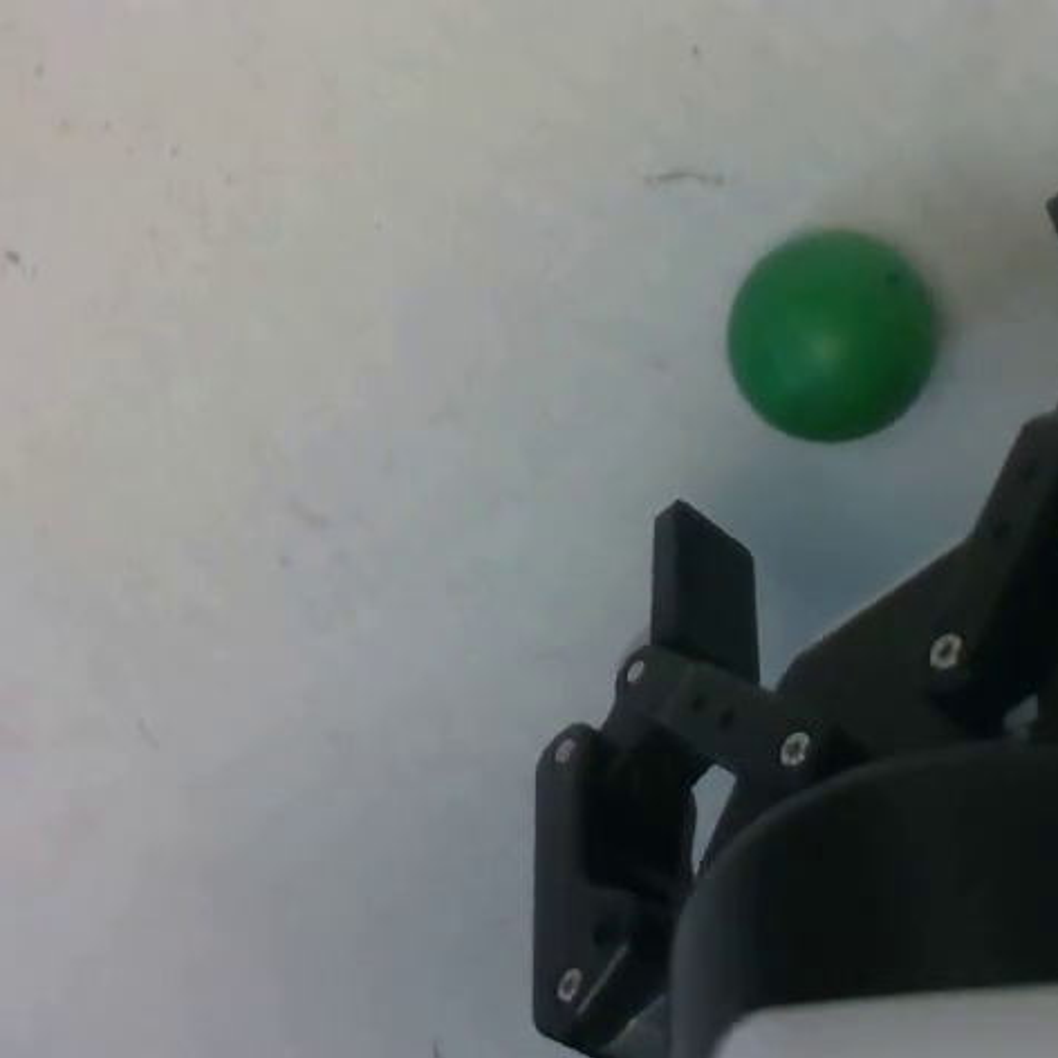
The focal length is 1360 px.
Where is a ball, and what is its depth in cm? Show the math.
Pixel: (832, 332)
Opposite edges: (806, 440), (858, 231)
Size in pixels = √((858 − 806)² + (440 − 231)²) = 215 px
Actual size ≈ 4.3 cm
Distance from the camera = focal length × actual size ÷ size in pixels = 1360 × 4.3 ÷ 215 = 27.2 cm
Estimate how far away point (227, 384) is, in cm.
32.1
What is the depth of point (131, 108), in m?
0.280
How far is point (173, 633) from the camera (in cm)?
37.1
